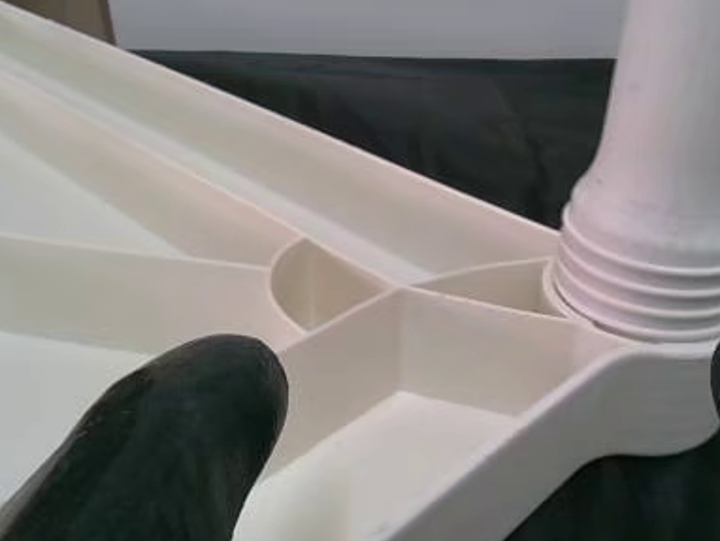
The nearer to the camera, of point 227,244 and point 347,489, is point 347,489.
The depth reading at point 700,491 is 0.18 m.
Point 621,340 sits 0.17 m from the camera.
